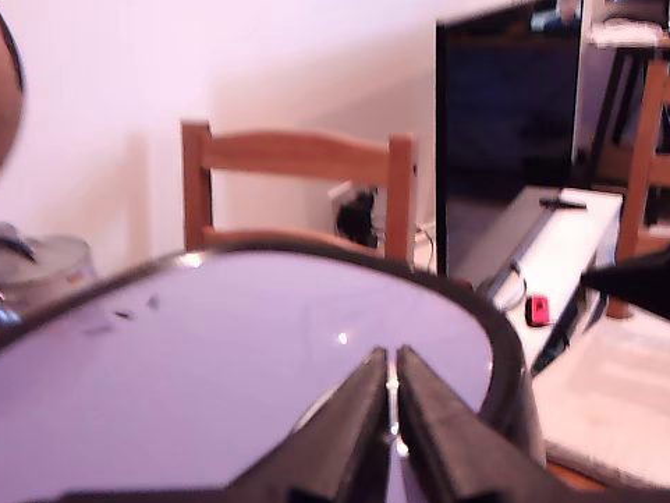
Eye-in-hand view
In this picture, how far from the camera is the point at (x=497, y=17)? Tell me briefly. The camera is 1.042 m from the point at (x=497, y=17).
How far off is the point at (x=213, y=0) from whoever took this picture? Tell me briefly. 0.887 m.
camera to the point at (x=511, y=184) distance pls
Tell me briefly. Close to 1.288 m.
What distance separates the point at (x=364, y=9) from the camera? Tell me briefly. Somewhere near 1.175 m.
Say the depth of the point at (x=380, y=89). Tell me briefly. Approximately 1.289 m.
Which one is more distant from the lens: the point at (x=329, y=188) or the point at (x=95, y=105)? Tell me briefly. That would be the point at (x=329, y=188).
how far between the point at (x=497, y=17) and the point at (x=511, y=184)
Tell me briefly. Around 0.368 m, point to point.
